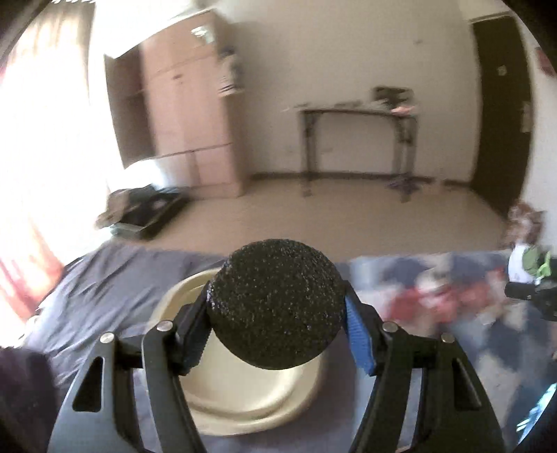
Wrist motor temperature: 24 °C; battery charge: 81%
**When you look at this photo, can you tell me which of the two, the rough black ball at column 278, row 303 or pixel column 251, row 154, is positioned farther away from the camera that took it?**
Pixel column 251, row 154.

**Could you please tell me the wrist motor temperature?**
The wrist motor temperature is 24 °C.

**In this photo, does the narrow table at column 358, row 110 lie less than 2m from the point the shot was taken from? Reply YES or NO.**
YES.

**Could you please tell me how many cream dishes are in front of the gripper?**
Just one

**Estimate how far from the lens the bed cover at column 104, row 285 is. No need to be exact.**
Around 0.3m.

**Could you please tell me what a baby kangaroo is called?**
A joey

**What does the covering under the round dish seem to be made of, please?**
Fabric

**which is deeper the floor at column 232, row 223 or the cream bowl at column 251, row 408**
The floor.

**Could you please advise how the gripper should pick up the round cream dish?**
Grasp it gently by the rim and keep it level as you lift.

